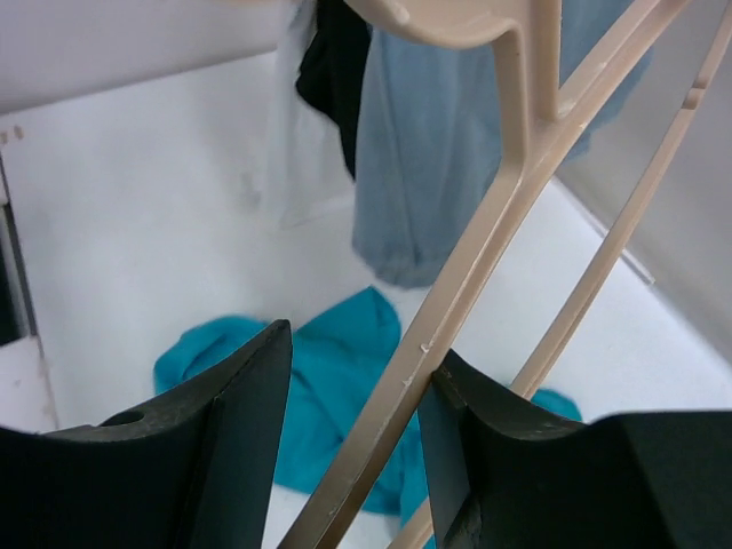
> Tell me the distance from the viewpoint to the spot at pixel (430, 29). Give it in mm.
77 millimeters
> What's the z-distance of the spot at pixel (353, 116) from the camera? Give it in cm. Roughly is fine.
35 centimeters
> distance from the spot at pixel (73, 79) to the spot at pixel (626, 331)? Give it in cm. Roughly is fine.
85 centimeters
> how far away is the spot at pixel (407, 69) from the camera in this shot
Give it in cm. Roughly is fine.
22 centimeters
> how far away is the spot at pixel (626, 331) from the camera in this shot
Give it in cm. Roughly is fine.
56 centimeters
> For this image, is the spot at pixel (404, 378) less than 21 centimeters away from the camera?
yes
